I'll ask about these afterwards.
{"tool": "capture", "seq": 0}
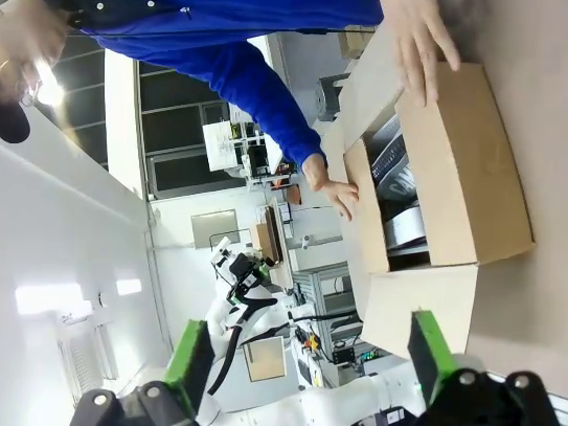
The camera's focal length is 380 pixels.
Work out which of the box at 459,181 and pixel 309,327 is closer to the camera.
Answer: the box at 459,181
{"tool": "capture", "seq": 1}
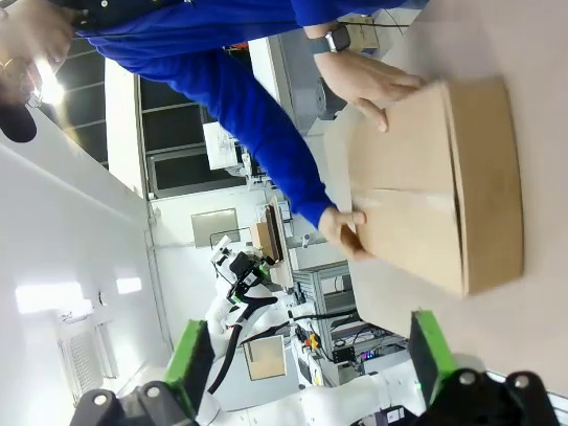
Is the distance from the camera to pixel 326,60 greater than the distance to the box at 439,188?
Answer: yep
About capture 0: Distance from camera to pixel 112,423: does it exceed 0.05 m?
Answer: yep
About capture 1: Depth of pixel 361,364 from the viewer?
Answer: 2.20 m
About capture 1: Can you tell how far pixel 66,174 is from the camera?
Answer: 3.11 m
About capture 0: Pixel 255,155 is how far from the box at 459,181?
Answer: 4.29 m
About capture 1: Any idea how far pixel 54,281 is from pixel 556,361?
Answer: 3.10 m
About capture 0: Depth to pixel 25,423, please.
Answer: 1.71 m
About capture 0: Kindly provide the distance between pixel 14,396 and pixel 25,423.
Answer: 0.19 m
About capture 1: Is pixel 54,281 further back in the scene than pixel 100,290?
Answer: nope
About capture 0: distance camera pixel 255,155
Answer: 4.59 m
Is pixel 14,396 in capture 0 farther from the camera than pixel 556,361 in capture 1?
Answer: yep
